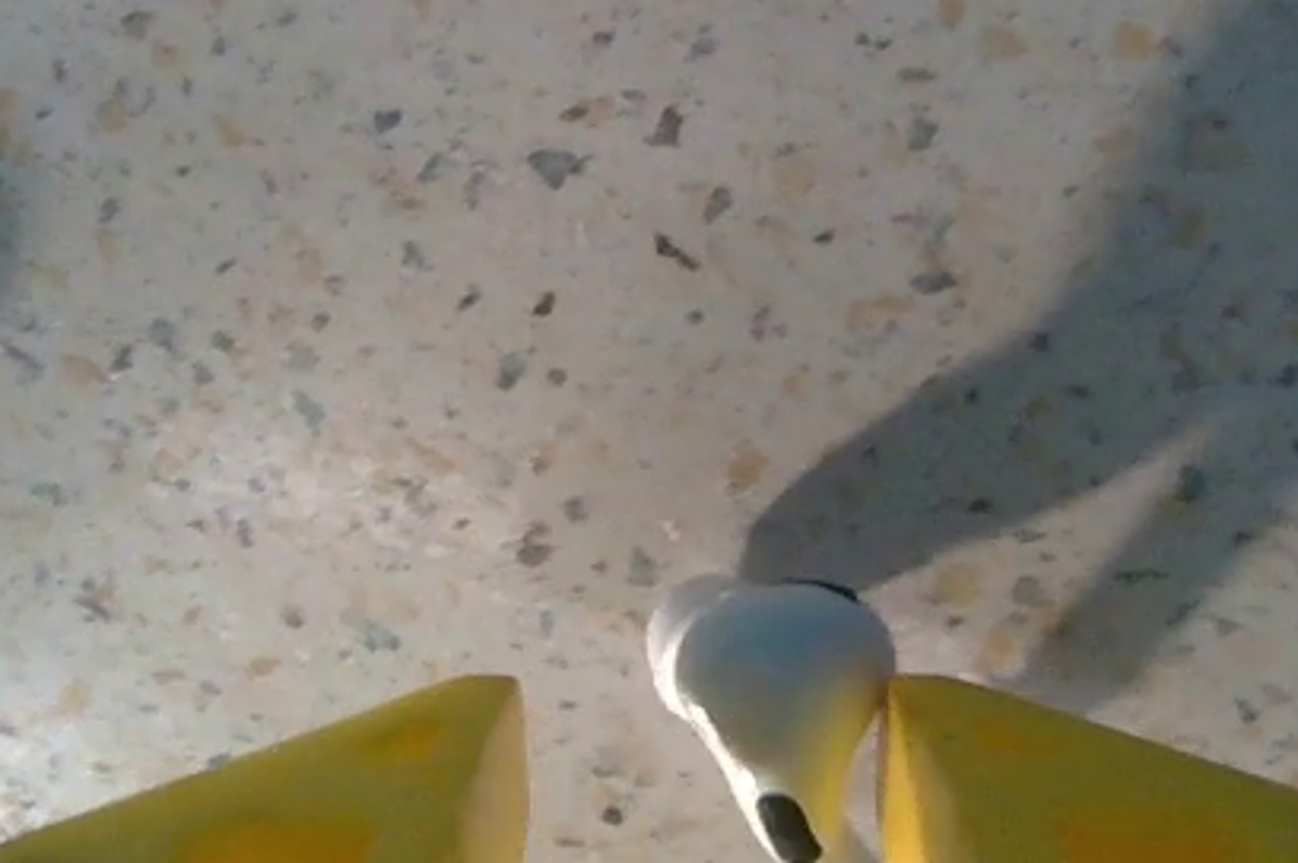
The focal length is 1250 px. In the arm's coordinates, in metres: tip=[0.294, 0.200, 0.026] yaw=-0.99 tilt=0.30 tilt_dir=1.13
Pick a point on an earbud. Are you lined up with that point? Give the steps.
Earbud: pixel (775, 705)
Going straight down, the gripper lands at: (708, 719)
Gap right in the image ≈ 0.005 m
Gap up in the image ≈ 0.002 m
Image right, in the arm's axes = (cos(yaw), sin(yaw)) = (cos(-0.99), sin(-0.99)) = (0.549, -0.836)
Image up, in the arm's axes = (-sin(yaw), cos(yaw)) = (0.836, 0.549)
Move = gap right × image right + gap up × image up = 0.005 × (0.549, -0.836) + 0.002 × (0.836, 0.549) = (0.004, -0.003) m
New position = tip + move = (0.294, 0.200) + (0.004, -0.003) = (0.298, 0.197) m
Distance to move = √(0.004² + (-0.003)²) = 0.005 m
Lined up (within 0.02 m)? 0.005 < 0.02, so yes
